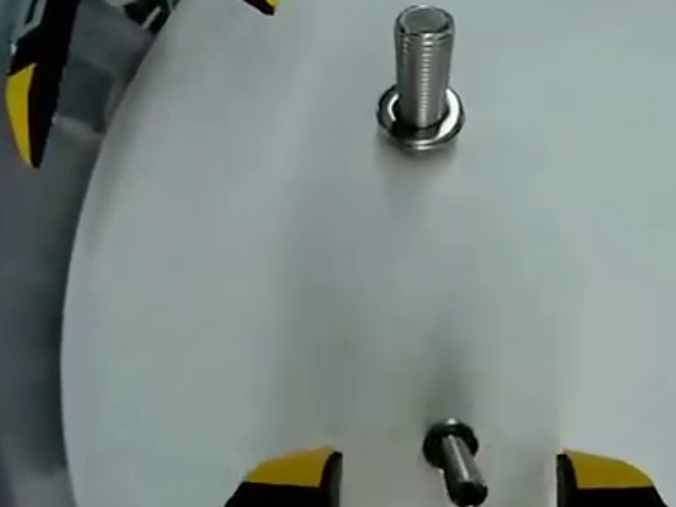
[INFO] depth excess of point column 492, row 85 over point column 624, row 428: 0.055 meters
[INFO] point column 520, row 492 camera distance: 0.112 meters
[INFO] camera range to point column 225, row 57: 0.205 meters
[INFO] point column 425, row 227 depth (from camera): 0.149 meters
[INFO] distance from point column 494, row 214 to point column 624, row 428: 0.110 meters
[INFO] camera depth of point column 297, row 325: 0.149 meters
